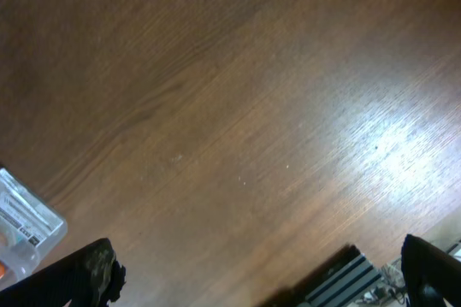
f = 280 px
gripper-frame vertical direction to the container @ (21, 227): down
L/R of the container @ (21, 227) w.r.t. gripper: left
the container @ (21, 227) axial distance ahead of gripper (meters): 0.158
